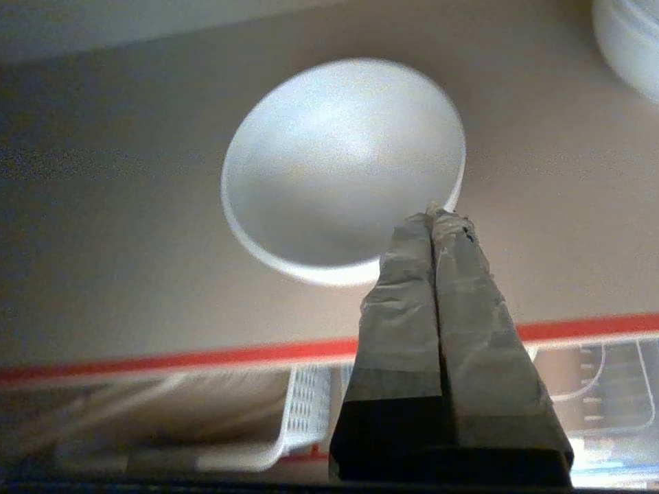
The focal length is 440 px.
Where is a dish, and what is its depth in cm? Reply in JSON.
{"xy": [344, 165], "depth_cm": 26.3}
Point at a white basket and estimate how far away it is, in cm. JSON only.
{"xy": [226, 425], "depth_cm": 46.0}
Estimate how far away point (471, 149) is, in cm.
27.7
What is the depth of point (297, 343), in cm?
24.2
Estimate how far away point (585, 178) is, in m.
0.26
